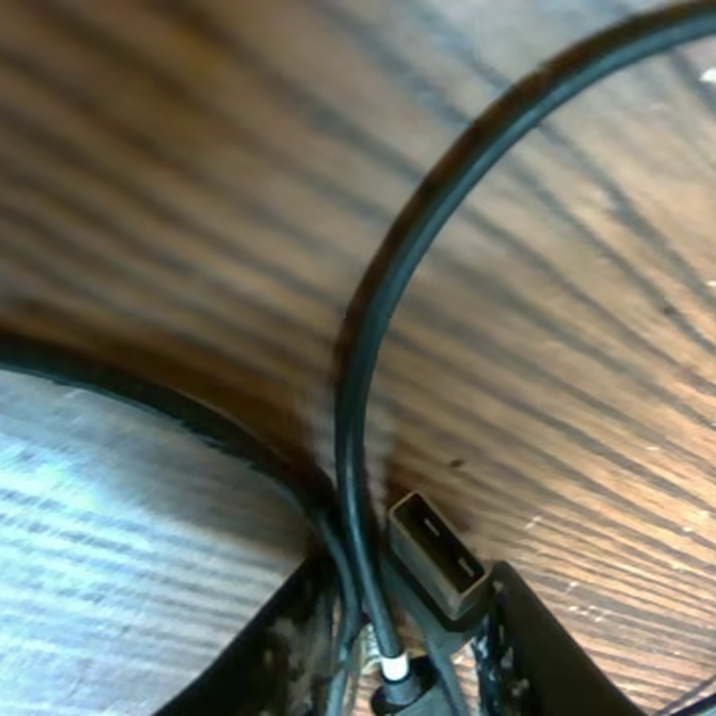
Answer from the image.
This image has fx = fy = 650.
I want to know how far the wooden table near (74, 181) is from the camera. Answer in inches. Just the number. 2.3
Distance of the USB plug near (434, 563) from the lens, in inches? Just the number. 3.2
